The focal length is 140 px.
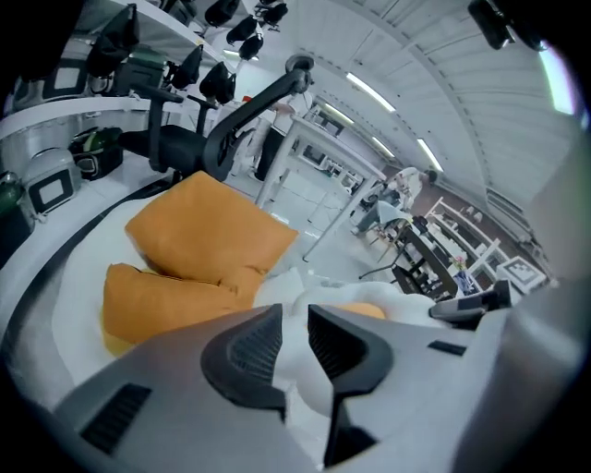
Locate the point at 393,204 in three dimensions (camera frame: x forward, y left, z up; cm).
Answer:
(188.4, -154.5, 49.5)

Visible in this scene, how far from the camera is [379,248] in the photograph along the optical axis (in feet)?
7.775

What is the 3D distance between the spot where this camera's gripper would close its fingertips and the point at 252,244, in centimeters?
32.9

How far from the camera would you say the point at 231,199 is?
46.5 cm

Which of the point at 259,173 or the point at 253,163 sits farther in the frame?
the point at 253,163

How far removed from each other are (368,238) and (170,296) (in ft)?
9.116

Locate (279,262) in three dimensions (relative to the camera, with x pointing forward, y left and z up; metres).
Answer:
(0.559, 0.061, -0.107)

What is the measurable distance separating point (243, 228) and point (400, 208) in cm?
234.3

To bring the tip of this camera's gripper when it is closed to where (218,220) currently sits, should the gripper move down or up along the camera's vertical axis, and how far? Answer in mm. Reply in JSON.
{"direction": "up", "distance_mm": 104}

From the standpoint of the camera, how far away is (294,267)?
58.3 centimetres

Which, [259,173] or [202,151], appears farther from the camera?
[259,173]

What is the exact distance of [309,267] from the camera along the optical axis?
41.84 inches

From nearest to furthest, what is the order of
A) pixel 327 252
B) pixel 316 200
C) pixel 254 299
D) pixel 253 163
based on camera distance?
pixel 254 299
pixel 327 252
pixel 253 163
pixel 316 200

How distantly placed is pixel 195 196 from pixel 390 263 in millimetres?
2664

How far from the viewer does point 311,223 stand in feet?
5.564

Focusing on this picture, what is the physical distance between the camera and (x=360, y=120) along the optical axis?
4.029 metres

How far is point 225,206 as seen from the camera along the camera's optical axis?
1.444 feet

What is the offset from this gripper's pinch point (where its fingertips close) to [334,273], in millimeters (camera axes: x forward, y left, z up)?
(1056, -341, -273)

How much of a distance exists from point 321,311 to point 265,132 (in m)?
1.969

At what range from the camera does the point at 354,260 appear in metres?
1.553

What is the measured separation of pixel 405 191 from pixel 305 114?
1875 mm

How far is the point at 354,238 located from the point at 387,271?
69.5cm

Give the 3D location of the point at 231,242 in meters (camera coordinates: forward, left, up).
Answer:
(0.382, 0.181, -0.018)

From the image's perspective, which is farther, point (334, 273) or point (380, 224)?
point (380, 224)

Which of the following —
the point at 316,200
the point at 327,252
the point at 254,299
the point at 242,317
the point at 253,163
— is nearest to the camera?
the point at 242,317

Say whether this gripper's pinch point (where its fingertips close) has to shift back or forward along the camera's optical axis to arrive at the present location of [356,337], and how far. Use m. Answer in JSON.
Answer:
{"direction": "back", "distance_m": 0.051}

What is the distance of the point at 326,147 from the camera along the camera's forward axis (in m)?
0.649
